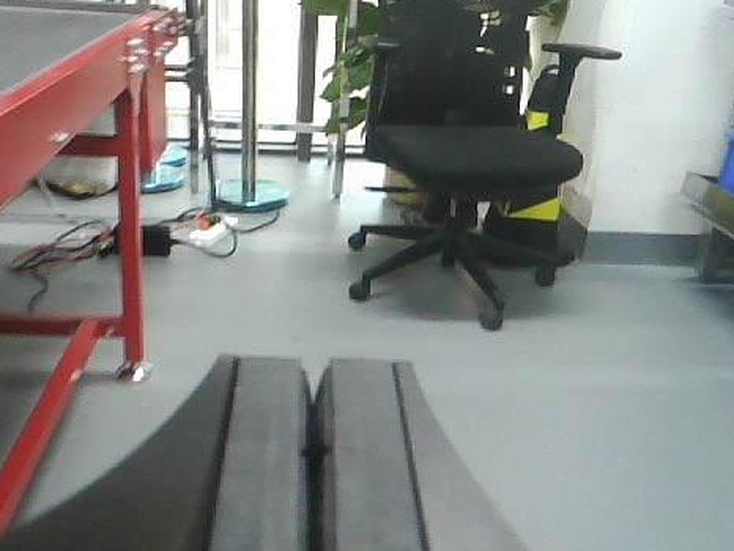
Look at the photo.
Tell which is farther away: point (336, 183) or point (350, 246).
point (336, 183)
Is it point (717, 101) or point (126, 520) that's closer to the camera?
point (126, 520)
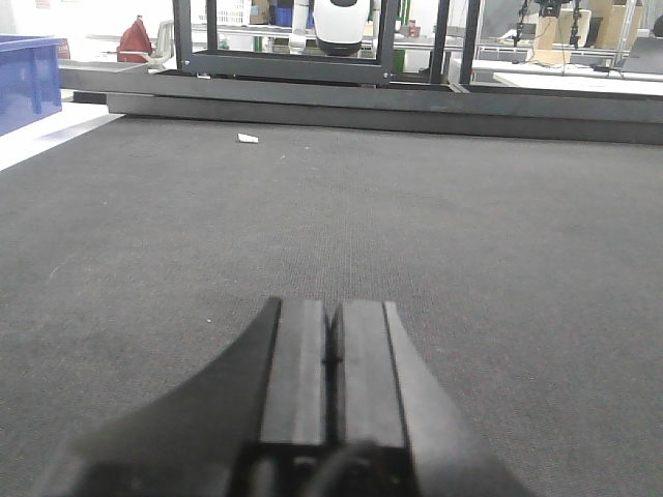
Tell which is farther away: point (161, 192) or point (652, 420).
point (161, 192)
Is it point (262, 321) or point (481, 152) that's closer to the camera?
point (262, 321)
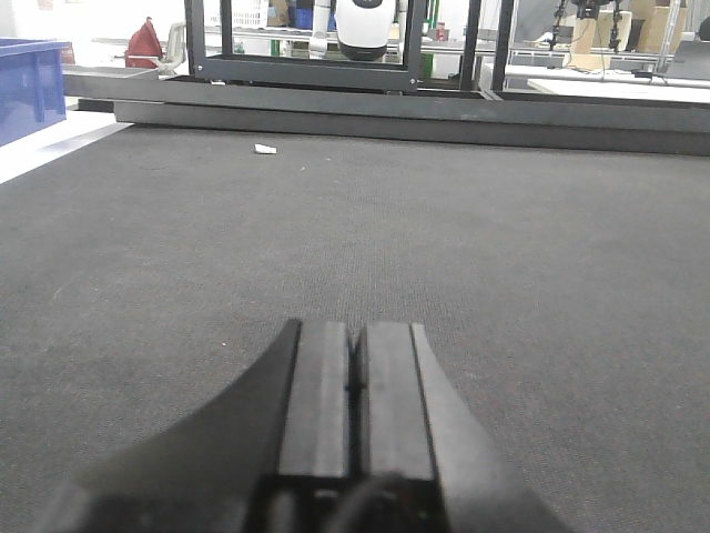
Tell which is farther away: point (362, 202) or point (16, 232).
point (362, 202)
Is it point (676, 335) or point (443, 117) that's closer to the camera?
point (676, 335)
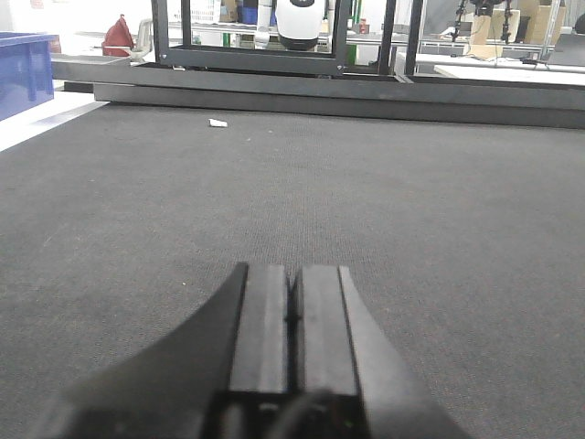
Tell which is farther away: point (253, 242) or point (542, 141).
point (542, 141)
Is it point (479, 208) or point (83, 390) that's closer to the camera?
point (83, 390)
